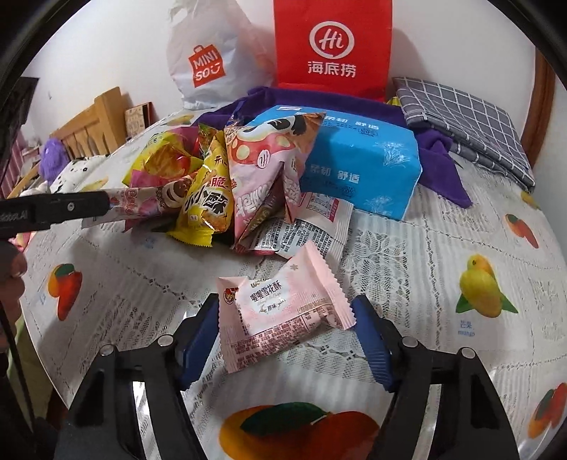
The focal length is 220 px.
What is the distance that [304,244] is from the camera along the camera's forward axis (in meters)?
0.126

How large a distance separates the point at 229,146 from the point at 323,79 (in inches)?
13.71

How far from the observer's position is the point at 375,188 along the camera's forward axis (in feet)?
0.526

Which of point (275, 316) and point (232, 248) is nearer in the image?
point (275, 316)

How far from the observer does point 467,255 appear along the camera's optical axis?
14.4cm

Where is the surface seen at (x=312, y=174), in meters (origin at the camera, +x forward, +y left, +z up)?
(0.174, -0.020, 0.055)

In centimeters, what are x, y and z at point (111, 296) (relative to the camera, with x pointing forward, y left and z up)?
(12.4, 13.6, -4.3)

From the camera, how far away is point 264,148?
0.384 ft

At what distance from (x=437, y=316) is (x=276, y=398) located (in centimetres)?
11.0

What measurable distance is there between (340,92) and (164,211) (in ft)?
1.292

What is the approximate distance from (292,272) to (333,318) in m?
0.033

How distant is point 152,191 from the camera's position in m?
0.144

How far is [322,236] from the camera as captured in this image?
0.458ft

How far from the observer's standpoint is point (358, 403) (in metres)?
0.086

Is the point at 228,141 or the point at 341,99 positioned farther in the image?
the point at 341,99

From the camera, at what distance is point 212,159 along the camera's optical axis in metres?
0.142

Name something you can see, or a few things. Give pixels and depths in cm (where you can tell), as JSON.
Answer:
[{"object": "white Miniso bag", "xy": [212, 59]}, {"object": "table", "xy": [408, 269], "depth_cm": 14.0}, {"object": "grey checked cloth", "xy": [467, 120]}, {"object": "blue tissue pack", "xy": [357, 166], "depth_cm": 15.5}, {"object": "small pink pastry packet", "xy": [283, 311], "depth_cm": 10.8}, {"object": "red paper bag", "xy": [333, 46]}]

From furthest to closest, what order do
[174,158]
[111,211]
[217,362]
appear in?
[174,158] > [111,211] > [217,362]
